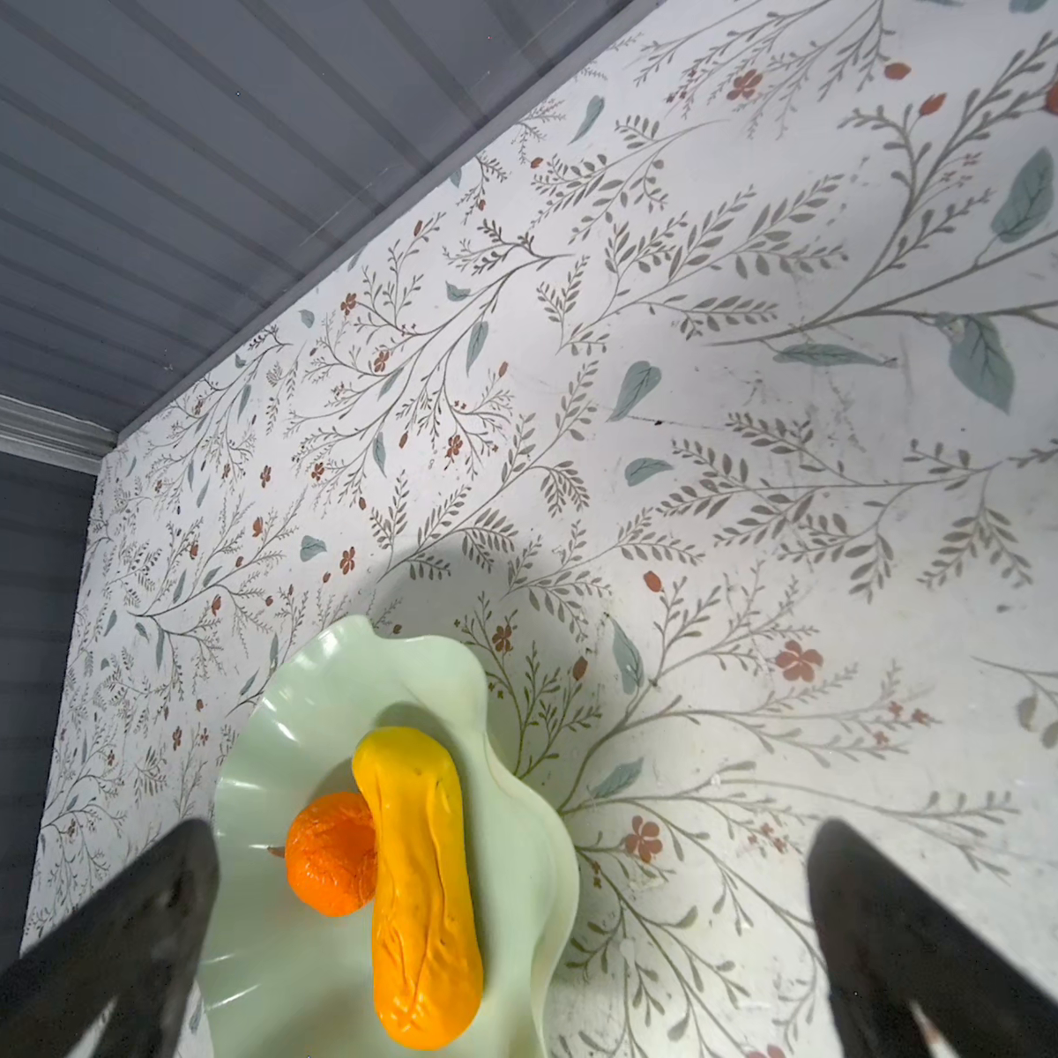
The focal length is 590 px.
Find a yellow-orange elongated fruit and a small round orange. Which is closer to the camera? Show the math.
Yellow-orange elongated fruit: at (430, 975), depth ≈ 23.8 cm
Small round orange: at (330, 839), depth ≈ 28.2 cm
Depths: 23.8 < 28.2
Answer: yellow-orange elongated fruit
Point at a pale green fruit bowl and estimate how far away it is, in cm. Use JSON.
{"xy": [283, 972], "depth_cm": 29.2}
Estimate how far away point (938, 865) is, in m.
0.180
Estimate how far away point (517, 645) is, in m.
0.294
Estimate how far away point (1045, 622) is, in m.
0.176
